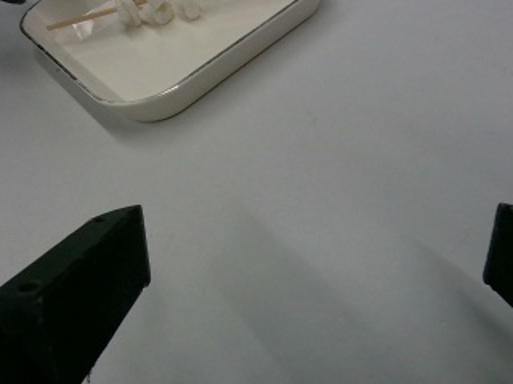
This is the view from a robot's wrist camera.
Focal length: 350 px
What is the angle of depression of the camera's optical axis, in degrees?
54 degrees
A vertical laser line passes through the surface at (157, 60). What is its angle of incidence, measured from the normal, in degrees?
1 degree
